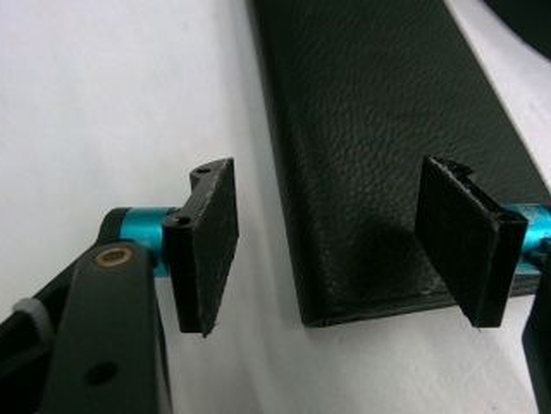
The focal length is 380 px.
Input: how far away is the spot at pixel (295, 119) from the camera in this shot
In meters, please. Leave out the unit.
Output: 0.129
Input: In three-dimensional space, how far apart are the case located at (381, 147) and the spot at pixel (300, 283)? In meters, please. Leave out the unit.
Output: 0.053
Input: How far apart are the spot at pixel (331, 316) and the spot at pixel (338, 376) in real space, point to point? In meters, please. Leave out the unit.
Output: 0.017
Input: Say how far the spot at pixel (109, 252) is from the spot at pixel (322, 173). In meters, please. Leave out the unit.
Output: 0.071
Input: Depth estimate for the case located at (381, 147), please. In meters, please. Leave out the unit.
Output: 0.123
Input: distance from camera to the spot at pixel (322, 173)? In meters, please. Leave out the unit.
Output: 0.121
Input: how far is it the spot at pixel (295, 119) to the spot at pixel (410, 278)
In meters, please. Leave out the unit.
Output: 0.064
